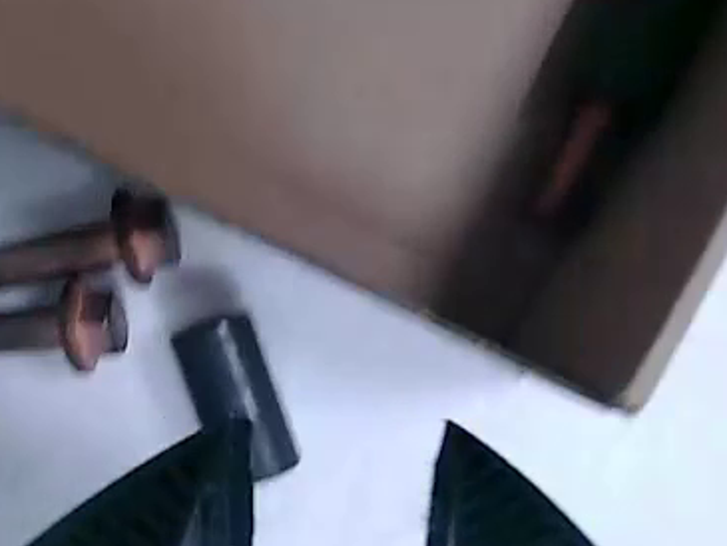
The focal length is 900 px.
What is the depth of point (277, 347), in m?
0.195
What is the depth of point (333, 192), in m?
0.190
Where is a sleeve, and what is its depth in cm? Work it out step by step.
Pixel: (238, 389)
Endpoints: (207, 319), (263, 479)
Size in the image = √((263 - 207)² + (479 - 319)²) = 170 px
True size ≈ 3.4 cm
Distance = focal length × true size / size in the image = 900 × 3.4 / 170 = 18.0 cm
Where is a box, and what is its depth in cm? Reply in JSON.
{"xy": [234, 64], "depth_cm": 18.9}
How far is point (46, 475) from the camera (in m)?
0.197
